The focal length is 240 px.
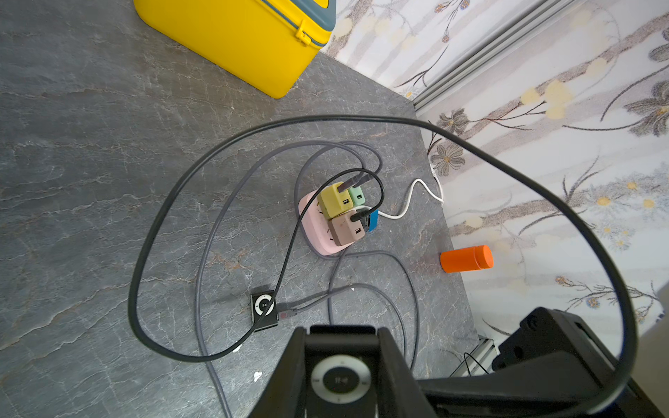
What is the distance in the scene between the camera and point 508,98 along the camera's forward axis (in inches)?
25.63

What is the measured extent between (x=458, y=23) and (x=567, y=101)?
32.2 cm

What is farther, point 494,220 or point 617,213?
point 494,220

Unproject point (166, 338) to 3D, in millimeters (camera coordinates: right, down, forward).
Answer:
(-165, 119, 236)

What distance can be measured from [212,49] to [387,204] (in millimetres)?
408

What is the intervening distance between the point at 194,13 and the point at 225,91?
0.087 meters

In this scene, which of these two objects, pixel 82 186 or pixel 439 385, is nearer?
pixel 439 385

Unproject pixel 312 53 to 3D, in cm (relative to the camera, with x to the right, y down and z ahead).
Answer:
(-3.1, -20.3, 32.7)

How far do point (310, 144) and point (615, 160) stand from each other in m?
0.667

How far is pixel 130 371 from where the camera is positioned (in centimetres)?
21.5

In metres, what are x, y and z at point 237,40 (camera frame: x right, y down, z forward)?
(-0.126, -0.207, 0.309)

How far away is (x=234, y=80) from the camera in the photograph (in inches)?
14.26

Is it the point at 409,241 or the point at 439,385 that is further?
the point at 409,241

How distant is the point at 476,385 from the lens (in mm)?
102

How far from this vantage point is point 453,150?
0.767 meters

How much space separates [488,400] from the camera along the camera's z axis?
0.321ft

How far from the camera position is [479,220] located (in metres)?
0.711

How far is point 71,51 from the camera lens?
247 millimetres

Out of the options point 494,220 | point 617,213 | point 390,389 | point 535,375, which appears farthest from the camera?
point 494,220

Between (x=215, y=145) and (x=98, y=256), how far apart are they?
0.539 feet

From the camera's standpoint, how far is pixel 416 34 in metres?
0.584

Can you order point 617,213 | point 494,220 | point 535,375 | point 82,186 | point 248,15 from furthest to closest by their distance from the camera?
point 494,220, point 617,213, point 248,15, point 82,186, point 535,375

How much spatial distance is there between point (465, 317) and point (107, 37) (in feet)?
2.780
